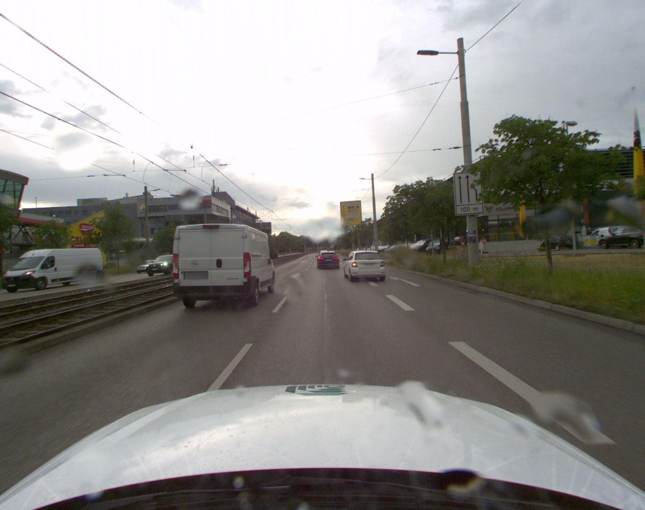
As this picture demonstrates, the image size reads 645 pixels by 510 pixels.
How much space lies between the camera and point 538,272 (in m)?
11.4

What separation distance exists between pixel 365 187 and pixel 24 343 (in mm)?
52290

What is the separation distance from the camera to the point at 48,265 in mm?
21457

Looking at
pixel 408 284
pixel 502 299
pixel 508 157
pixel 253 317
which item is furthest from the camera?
pixel 408 284

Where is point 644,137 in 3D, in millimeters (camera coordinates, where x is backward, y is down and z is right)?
(-18060, -5641, 15531)

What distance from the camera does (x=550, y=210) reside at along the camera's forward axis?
40.2 feet

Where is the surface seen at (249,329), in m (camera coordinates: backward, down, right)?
(-6.98, 1.41, -1.41)

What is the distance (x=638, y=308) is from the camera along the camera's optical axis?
696cm

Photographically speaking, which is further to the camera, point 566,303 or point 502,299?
point 502,299

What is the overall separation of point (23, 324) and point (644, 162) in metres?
25.2

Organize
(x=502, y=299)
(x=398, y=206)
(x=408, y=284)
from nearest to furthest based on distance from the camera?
(x=502, y=299), (x=408, y=284), (x=398, y=206)

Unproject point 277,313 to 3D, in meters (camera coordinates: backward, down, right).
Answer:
(-8.64, 1.36, -1.08)

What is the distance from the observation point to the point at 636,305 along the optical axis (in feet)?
23.2

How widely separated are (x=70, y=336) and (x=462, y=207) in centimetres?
1592

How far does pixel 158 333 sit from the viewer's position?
6.81 m

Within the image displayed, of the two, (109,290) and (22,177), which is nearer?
(109,290)

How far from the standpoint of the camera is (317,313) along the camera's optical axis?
8639mm

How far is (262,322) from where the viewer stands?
7.68 metres

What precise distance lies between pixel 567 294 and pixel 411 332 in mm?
4783

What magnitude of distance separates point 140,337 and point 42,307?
22.8 ft

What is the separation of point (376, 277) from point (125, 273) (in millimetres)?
34772

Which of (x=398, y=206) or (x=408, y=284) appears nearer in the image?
(x=408, y=284)

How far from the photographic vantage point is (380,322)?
7.57 m
